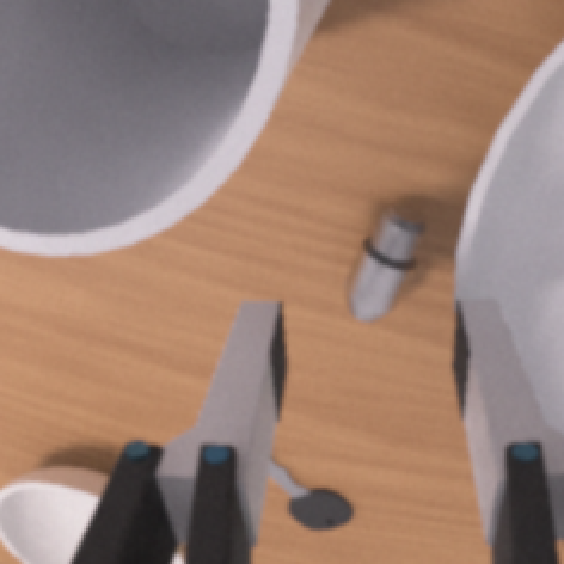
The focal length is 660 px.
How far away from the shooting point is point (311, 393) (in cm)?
24.2

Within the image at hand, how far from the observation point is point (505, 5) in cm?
16.1

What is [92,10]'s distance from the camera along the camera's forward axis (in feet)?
0.50

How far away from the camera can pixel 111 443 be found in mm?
274

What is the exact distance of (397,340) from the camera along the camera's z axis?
225 millimetres

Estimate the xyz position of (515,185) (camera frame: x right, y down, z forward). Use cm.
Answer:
(6.2, -2.5, 16.5)

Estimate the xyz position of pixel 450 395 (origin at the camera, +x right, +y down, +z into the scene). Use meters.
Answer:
(0.061, 0.043, 0.236)

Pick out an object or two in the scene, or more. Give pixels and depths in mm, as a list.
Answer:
- plug (383, 264): 190 mm
- key (311, 503): 273 mm

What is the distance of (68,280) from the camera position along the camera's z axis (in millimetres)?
231

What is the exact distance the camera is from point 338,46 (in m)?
0.17

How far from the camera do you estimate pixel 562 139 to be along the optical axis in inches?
6.55
